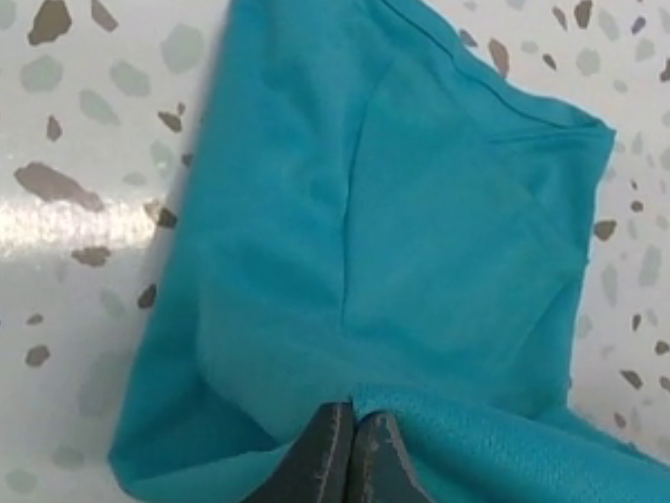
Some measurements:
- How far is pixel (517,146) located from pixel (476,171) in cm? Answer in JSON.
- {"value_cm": 3.0}
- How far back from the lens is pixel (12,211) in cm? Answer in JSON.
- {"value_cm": 30.5}
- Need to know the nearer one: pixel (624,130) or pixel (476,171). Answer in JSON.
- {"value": "pixel (476,171)"}
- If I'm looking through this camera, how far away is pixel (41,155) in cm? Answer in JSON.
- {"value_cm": 31.3}
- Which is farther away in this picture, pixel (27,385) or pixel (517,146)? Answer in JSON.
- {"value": "pixel (517,146)"}
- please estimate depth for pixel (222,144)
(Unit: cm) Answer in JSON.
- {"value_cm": 33.9}
